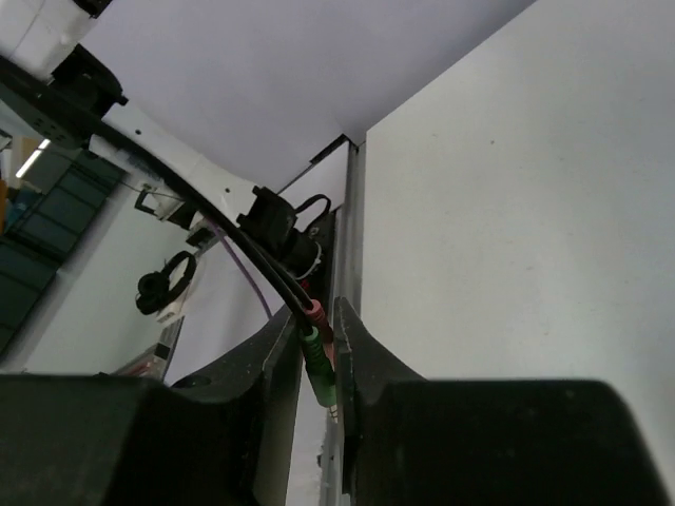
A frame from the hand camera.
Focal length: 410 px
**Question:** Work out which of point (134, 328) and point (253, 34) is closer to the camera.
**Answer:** point (253, 34)

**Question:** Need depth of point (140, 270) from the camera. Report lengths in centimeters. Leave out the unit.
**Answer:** 262.9

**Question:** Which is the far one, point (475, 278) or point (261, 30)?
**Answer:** point (261, 30)

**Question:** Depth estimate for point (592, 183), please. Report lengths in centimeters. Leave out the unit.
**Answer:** 37.0

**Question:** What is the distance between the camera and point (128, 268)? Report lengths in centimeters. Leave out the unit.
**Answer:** 257.6

